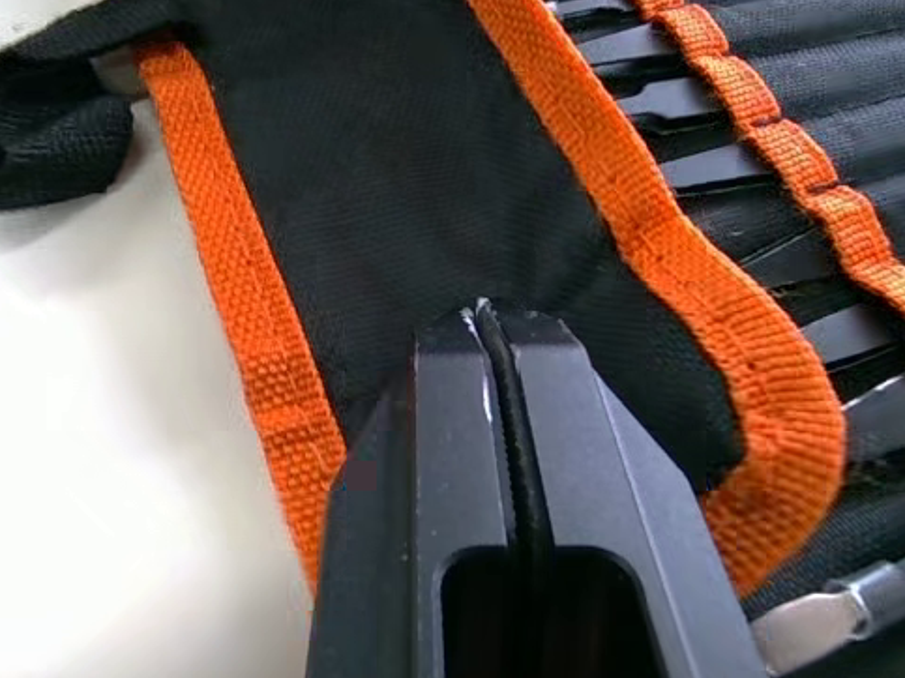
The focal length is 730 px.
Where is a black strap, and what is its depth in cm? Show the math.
Pixel: (30, 133)
Opposite edges: (34, 33), (110, 184)
Apparent size = √((110 − 34)² + (184 − 33)²) = 169 px
Actual size ≈ 2.8 cm
Distance = focal length × actual size / apparent size = 730 × 2.8 / 169 = 12.1 cm
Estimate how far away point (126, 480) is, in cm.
9.6
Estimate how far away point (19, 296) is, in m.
0.111
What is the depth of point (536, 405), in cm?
6.9
